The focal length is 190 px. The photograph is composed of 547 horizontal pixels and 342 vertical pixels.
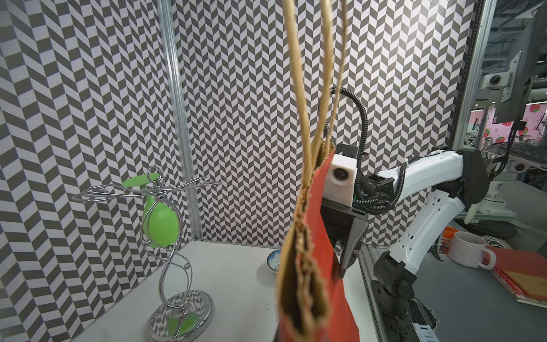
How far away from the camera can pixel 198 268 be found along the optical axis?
2.133 feet

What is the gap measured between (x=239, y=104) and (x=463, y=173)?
67.8cm

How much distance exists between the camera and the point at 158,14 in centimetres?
61.6

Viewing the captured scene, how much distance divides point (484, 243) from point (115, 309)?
1147 millimetres

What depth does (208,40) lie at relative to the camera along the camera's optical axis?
26.09 inches

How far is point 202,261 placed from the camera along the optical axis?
2.240ft

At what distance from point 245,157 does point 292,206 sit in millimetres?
264

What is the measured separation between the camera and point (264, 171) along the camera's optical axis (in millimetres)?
765

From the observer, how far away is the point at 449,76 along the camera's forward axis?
606 mm

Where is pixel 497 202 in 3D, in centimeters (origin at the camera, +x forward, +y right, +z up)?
(103.9, 112.0, -8.9)

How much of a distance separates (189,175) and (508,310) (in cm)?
109.4

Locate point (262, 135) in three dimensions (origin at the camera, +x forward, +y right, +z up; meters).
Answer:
(0.728, -0.104, 0.171)

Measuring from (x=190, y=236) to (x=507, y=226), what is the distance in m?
1.606

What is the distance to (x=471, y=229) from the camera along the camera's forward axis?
1.015 meters

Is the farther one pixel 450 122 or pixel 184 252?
pixel 184 252

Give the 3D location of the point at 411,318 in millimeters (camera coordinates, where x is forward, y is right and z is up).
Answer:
(479, 301, -314)

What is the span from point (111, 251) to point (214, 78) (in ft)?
1.944

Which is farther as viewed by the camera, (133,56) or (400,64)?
(400,64)

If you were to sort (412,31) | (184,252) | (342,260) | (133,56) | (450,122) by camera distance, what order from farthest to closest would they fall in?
(184,252), (450,122), (412,31), (133,56), (342,260)

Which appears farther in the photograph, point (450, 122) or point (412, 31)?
point (450, 122)

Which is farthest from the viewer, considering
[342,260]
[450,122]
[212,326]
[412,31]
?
[450,122]

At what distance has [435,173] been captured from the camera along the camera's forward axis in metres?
0.395

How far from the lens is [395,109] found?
64.9cm
